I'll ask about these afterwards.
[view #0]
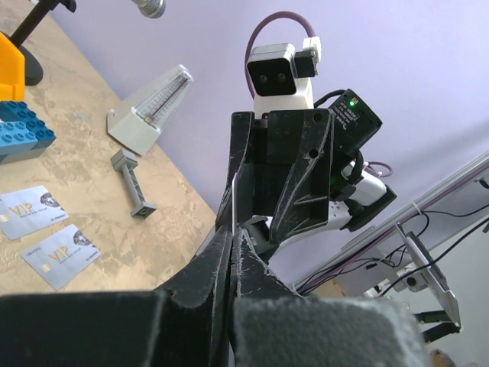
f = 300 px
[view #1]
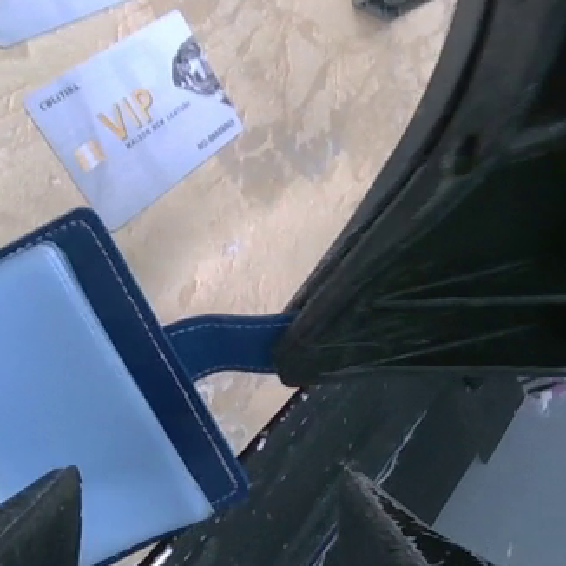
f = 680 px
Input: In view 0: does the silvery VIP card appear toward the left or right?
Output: left
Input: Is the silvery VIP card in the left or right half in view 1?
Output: left
